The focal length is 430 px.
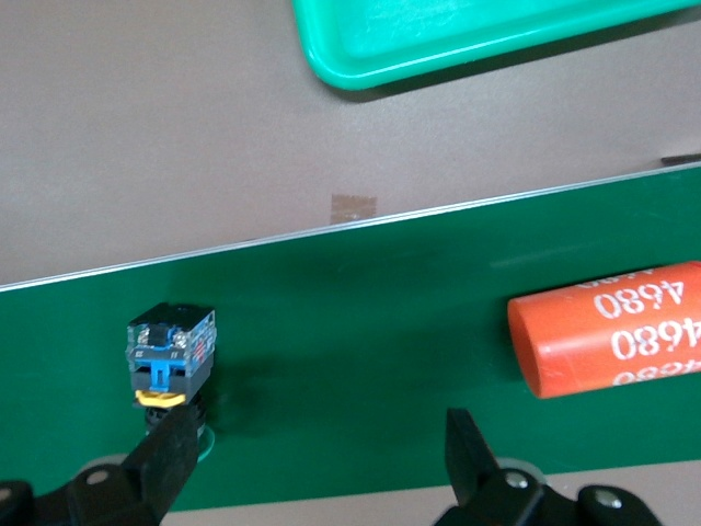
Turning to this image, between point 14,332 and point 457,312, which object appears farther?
point 14,332

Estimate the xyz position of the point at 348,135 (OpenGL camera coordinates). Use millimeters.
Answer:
(-3, 82, -267)

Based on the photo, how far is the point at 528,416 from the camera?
21.7cm

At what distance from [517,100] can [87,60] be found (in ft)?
0.900

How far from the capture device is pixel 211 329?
0.708 ft

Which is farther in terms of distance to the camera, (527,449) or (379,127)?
(379,127)

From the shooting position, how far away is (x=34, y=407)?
0.783 ft

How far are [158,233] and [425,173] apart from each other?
0.185 metres

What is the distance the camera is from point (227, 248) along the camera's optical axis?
21.8 cm

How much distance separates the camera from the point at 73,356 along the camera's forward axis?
231mm

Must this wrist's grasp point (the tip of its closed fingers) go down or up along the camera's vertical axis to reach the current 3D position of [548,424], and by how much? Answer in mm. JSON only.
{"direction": "down", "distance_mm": 23}

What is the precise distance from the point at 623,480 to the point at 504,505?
10.92 inches

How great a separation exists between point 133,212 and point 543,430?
287 millimetres

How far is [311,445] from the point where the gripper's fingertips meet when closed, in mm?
78

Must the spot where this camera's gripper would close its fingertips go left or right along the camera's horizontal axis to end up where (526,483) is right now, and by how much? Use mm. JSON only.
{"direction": "right", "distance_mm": 53}

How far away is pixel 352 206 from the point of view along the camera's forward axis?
27.6 cm

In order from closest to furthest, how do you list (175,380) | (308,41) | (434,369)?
1. (175,380)
2. (434,369)
3. (308,41)

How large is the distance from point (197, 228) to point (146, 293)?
0.257 ft

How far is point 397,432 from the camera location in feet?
0.736

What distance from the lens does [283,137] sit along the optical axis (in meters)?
0.271

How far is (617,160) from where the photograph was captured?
256 millimetres

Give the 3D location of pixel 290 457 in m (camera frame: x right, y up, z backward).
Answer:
(-0.034, -0.106, -0.233)

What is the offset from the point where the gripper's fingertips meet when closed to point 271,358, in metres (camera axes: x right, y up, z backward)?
(-0.032, 0.010, -0.059)

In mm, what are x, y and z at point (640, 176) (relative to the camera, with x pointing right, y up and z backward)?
(130, 40, -190)

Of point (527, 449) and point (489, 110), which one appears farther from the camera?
point (489, 110)

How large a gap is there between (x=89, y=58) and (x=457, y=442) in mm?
311

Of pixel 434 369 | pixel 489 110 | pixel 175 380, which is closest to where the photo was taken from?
pixel 175 380
